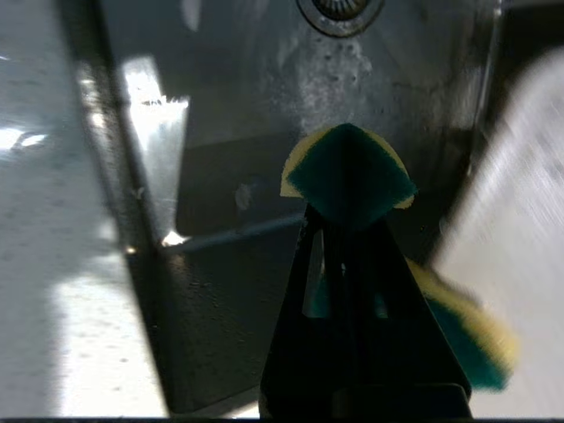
Question: depth from camera for the spot at (154, 126)
In millimetres, please. Return JSON.
Answer: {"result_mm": 391}

Question: Tell me how far it is between the spot at (483, 36) and the spot at (201, 23). In millimetres, please. Return JSON.
Answer: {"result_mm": 393}

Question: More than 300 mm between the camera and the spot at (278, 164)? Return JSON.
Answer: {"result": true}

Question: From the viewpoint of this shot, is the spot at (201, 23) under 190 mm away? Return JSON.
Answer: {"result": false}

Question: the depth at the spot at (483, 36), in millimetres? Return JSON.
Answer: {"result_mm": 518}

Question: How far away from the viewer does the spot at (29, 198) sit, in millimetres? Return JSON.
Answer: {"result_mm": 173}

